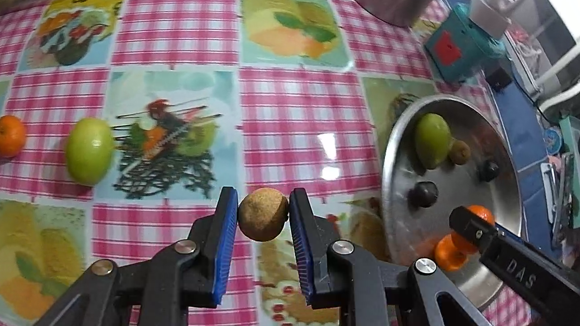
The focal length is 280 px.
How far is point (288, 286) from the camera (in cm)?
18.0
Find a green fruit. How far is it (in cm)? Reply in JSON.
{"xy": [90, 150], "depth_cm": 16.4}
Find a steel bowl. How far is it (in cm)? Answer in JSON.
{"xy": [390, 156], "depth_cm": 20.3}
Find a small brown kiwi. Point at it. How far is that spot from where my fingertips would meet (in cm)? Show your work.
Where the fingertips would meet: at (259, 194), depth ≈ 13.1 cm
Small brown kiwi: at (262, 213), depth ≈ 11.0 cm
Forward = object depth − fingertip depth = 11.0 − 13.1 = -2.1 cm
Right of the fingertips ≈ 0.1 cm
Down from the fingertips ≈ 0.3 cm
Distance = √(forward² + right² + down²) = √((-2.1)² + 0.1² + 0.3²) = 2.1 cm
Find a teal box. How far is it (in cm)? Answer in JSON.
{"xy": [461, 45], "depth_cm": 25.7}
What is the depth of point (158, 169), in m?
0.200
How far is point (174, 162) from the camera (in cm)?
20.5
